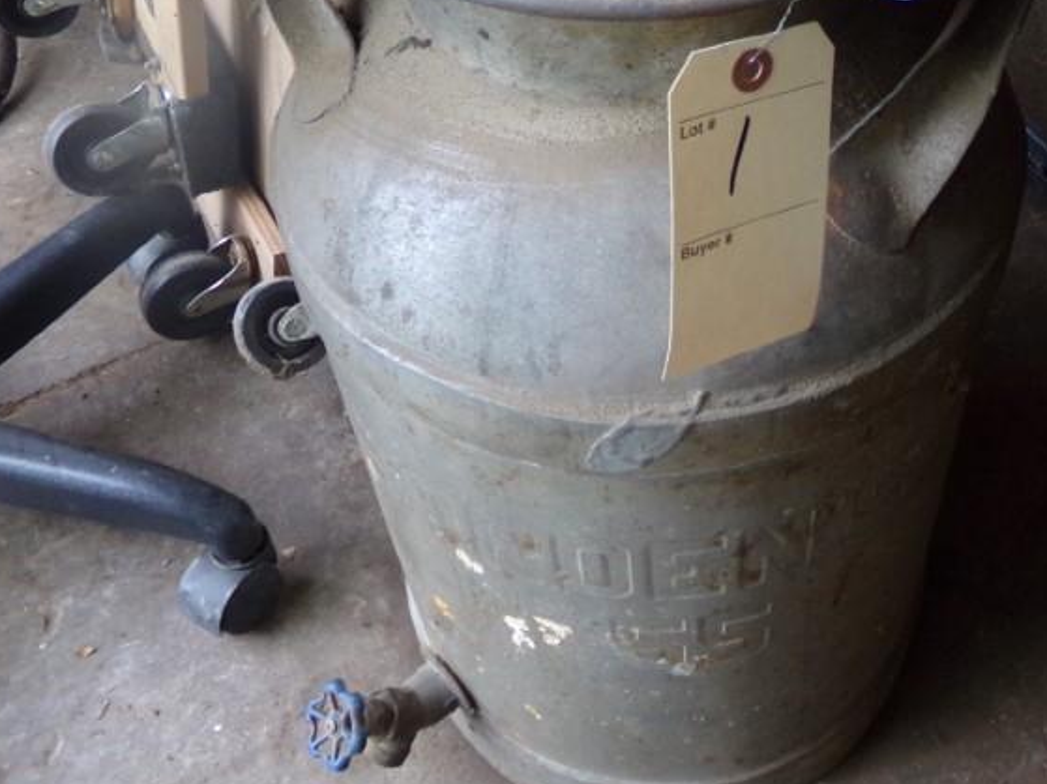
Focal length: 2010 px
Would a 2 centimetres slot accommodate the second paper tag @ (750, 193) widthwise?
Nope

Please tell me how long the second paper tag @ (750, 193) is. Use a full sentence.
In the real world, the longest dimension of the second paper tag @ (750, 193) is about 11 centimetres.

How far does the second paper tag @ (750, 193) lie from the point of view of this shot? Tell me briefly.
The depth of the second paper tag @ (750, 193) is 72 centimetres.

